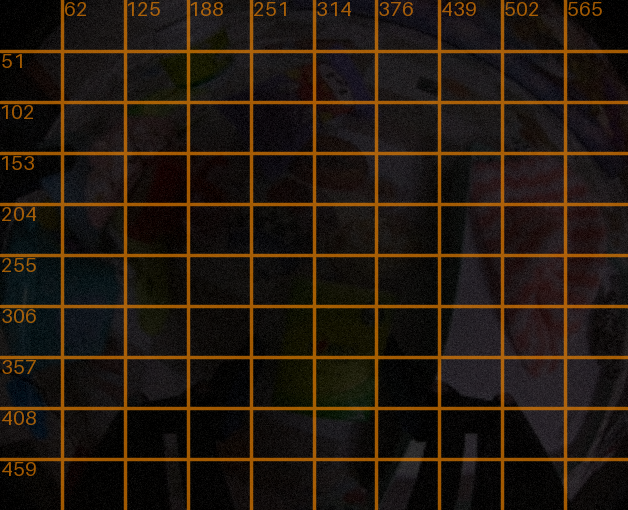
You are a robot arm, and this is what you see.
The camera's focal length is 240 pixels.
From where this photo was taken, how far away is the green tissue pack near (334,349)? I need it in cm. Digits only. 10
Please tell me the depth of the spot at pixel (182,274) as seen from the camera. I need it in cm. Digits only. 13
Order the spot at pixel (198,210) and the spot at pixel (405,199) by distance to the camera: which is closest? spot at pixel (198,210)
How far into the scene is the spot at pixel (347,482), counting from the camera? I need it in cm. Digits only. 11
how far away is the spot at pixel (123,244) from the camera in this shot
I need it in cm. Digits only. 13
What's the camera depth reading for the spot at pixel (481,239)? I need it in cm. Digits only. 12
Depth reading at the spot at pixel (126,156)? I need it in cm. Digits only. 10
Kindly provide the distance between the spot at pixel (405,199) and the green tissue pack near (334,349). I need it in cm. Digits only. 9
